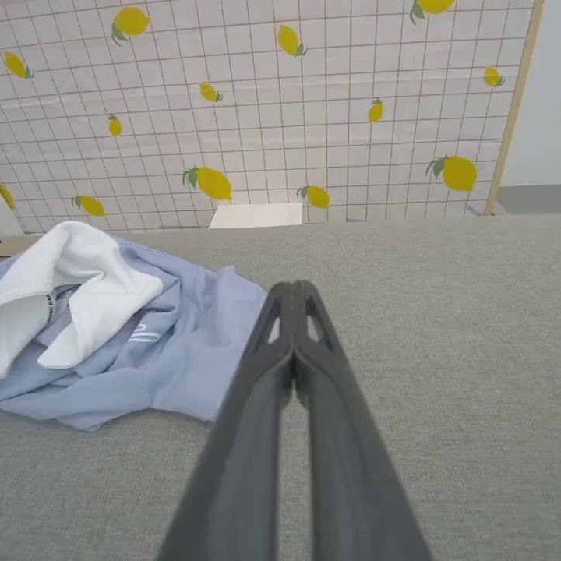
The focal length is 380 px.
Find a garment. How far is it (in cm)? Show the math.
Position in the image: (82, 379)
Edges: (64, 223), (77, 427)
Size in pixels = √((77 − 64)² + (427 − 223)²) = 204 px
Physical size ≈ 15.2 cm
Depth = focal length × physical size / size in pixels = 380 × 15.2 / 204 = 28.3 cm
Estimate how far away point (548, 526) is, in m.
0.178
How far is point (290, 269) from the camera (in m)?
0.365
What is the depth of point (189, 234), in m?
0.458
